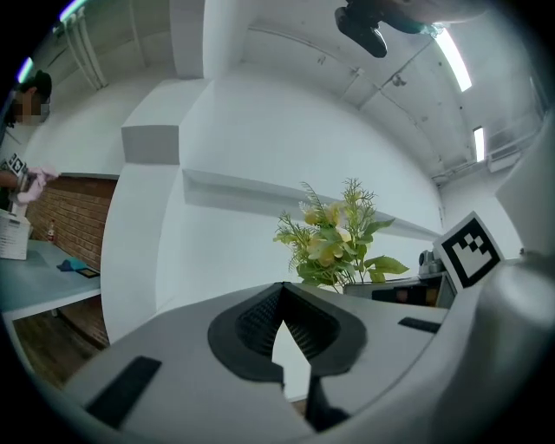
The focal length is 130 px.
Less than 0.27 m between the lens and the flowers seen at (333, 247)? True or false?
True.
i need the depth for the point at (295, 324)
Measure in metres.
0.085 m.
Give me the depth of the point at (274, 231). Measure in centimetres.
90.8 cm.
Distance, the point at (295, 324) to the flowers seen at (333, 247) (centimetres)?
12.6 cm.
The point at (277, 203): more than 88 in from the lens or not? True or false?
False.
